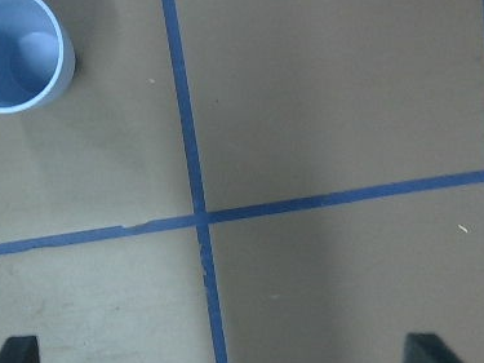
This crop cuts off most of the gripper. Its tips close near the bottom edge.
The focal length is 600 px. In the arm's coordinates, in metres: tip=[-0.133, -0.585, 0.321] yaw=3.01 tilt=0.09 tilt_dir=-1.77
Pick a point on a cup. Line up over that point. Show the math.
Cup: at (4, 54)
Going straight down, the gripper lands at: (198, 203)
Offset right in the picture ≈ -0.145 m
Offset up in the picture ≈ 0.116 m
Picture right, in the arm's axes = (cos(yaw), sin(yaw)) = (cos(3.01), sin(3.01)) = (-0.991, 0.131)
Picture up, in the arm's axes = (-sin(yaw), cos(yaw)) = (-0.131, -0.991)
Move = offset right * picture right + offset up * picture up = -0.145 * (-0.991, 0.131) + 0.116 * (-0.131, -0.991) = (0.128, -0.134) m
Goal = tip + move = (-0.133, -0.585) + (0.128, -0.134) = (-0.005, -0.719) m
Distance to move = sqrt(0.128^2 + (-0.134)^2) = 0.185 m
Lined up already (within 0.02 m)? 0.185 >= 0.02, so no
